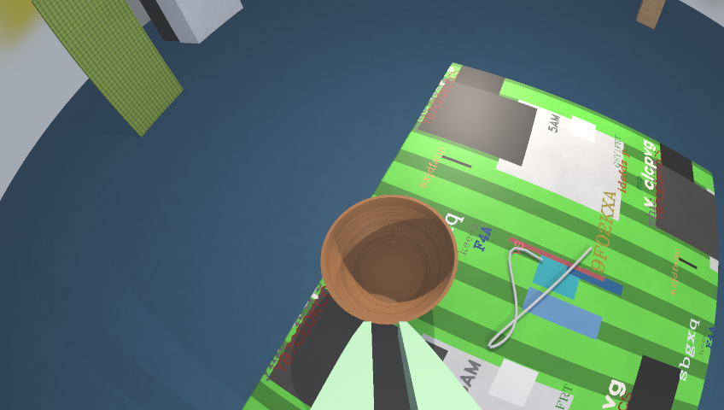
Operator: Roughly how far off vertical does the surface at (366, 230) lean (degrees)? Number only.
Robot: 29
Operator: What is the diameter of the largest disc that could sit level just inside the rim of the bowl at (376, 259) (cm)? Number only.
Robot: 12
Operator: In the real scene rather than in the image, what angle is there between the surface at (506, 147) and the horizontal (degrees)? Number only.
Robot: 0
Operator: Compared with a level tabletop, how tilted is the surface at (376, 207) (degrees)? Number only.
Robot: 72
